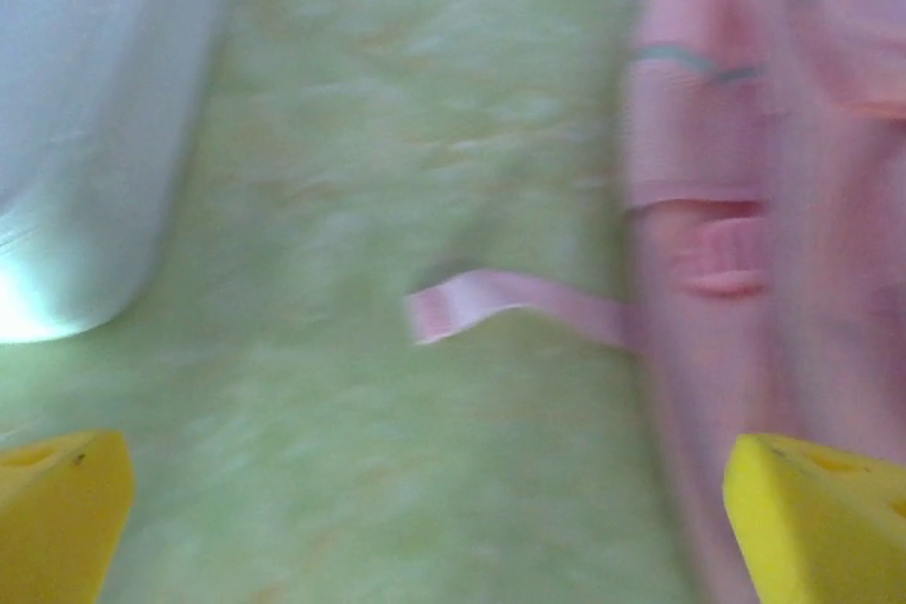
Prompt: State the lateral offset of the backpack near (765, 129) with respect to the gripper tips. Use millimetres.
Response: right: 142 mm

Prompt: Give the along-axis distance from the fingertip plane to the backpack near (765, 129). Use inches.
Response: 7.0 in

